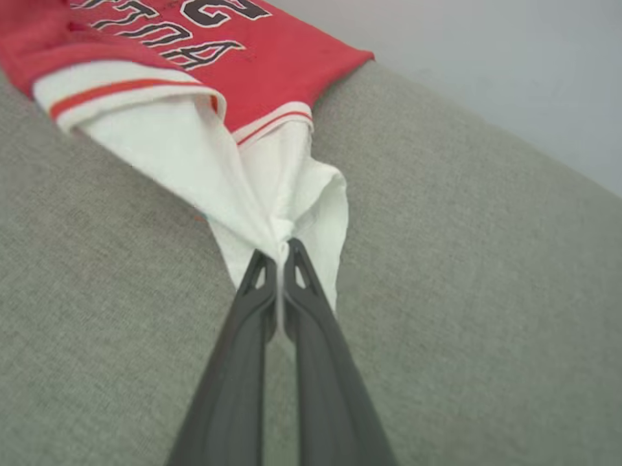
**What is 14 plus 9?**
14 plus 9 is 23.

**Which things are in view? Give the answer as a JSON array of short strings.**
["red and white garment", "dark gripper fingers", "grey surface"]

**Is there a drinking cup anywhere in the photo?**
No, there is no drinking cup in the photo.

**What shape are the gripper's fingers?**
They are long and narrow, tapering towards their tips.

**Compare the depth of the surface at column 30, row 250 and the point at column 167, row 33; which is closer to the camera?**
Should be the surface at column 30, row 250.

